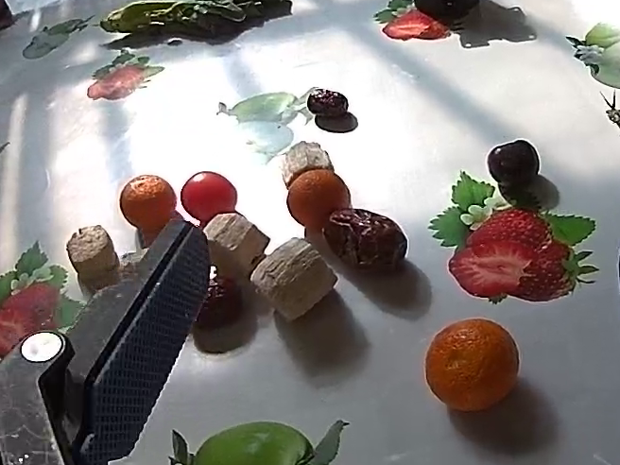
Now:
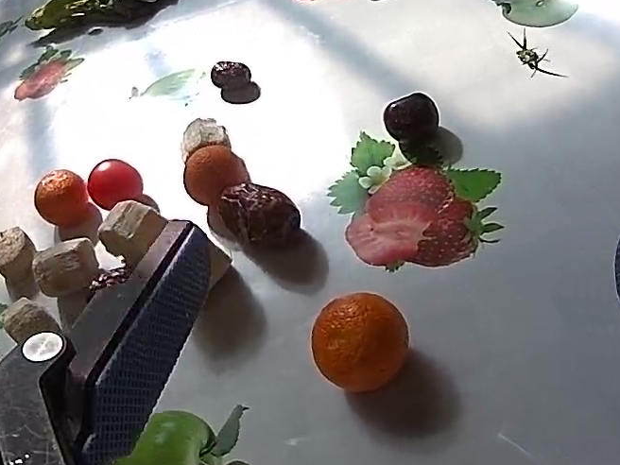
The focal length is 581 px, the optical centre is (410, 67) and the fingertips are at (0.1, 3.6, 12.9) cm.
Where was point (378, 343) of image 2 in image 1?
[497, 366]
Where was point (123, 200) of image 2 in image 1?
[223, 213]
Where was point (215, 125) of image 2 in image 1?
[320, 150]
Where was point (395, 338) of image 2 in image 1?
[510, 363]
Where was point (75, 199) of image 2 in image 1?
[164, 205]
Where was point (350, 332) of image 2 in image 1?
[471, 354]
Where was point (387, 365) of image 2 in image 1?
[499, 387]
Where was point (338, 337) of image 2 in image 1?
[459, 359]
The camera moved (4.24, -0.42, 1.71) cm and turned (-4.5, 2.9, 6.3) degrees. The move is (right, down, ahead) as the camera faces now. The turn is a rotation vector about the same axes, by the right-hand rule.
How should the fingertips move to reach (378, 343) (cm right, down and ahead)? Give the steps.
In image 1: (497, 366)
Lens distortion: too large to triangulate
Estimated depth ≈ 17.8 cm
Right of the camera ≈ -1.1 cm
Down from the camera ≈ 9.2 cm
Offset = (right, down, depth) − fingertips = (-1.1, 9.2, 17.8) − (0.1, 3.6, 12.9) = (-1.2, 5.6, 4.9) cm
Is that point where the fingertips would close? no
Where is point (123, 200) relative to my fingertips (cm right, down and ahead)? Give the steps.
In image 1: (223, 213)
Lens distortion: too large to triangulate
Estimated depth ≈ 25.4 cm
Right of the camera ≈ -14.0 cm
Down from the camera ≈ 6.5 cm
Offset = (right, down, depth) − fingertips = (-14.0, 6.5, 25.4) − (0.1, 3.6, 12.9) = (-14.1, 2.9, 12.5) cm
Is that point where the fingertips would close? no
